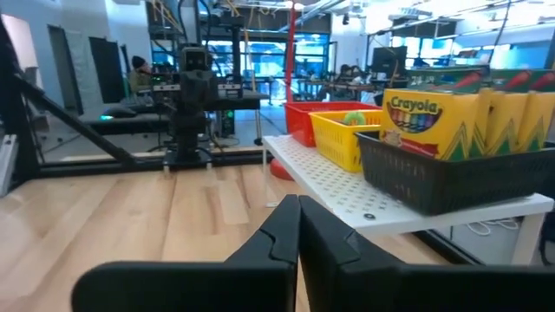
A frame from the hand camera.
the black basket at pixel <440, 186> depth estimate ... 212 mm.
camera depth of the yellow-and-green crayon box at pixel <428, 120> ... 218 mm.
the yellow-and-green crayon box at pixel <428, 120> max extent ... 72 mm.
width of the yellow-and-green crayon box at pixel <428, 120> ... 49 mm.
the yellow basket at pixel <336, 139> z distance from camera ... 340 mm.
